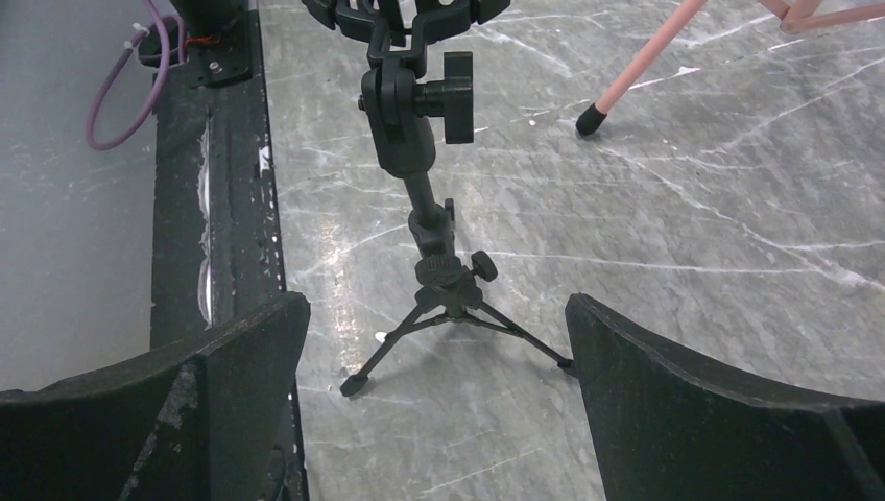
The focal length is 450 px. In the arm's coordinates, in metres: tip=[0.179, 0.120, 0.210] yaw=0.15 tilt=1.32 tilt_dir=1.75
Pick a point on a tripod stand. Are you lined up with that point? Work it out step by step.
Tripod stand: at (433, 262)
Going straight down, the gripper lands at: (475, 394)
Gap right in the image: about -0.010 m
Gap up in the image: about 0.042 m
Image right, in the arm's axes = (cos(yaw), sin(yaw)) = (cos(0.15), sin(0.15)) = (0.989, 0.149)
Image up, in the arm's axes = (-sin(yaw), cos(yaw)) = (-0.149, 0.989)
Move = gap right * image right + gap up * image up = -0.010 * (0.989, 0.149) + 0.042 * (-0.149, 0.989) = (-0.016, 0.040) m
New position = tip + move = (0.179, 0.120) + (-0.016, 0.040) = (0.163, 0.160) m
Length of the move = sqrt((-0.016)^2 + 0.040^2) = 0.043 m
Lined up (within 0.02 m)? 0.043 >= 0.02, so no
